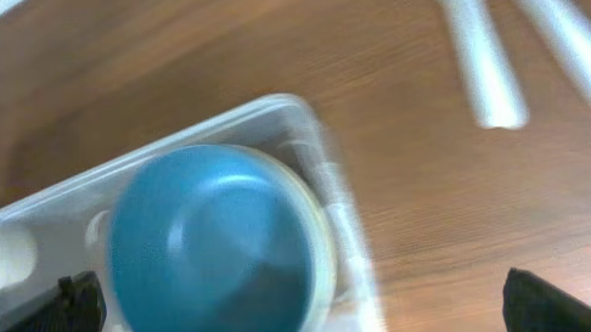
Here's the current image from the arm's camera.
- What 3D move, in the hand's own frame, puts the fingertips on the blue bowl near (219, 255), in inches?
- Go 2.6 in to the left, 6.2 in down and 8.1 in forward.
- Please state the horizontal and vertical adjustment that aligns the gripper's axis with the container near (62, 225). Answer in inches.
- The in-plane displacement from the gripper axis to the container near (62, 225) amounts to 9.8 in to the left and 6.9 in down.
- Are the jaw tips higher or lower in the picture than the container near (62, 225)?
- In the picture, the jaw tips appear lower than the container near (62, 225).
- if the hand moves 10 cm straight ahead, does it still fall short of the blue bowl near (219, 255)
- yes
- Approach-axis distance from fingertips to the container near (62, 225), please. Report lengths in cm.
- The container near (62, 225) is 27.3 cm ahead.
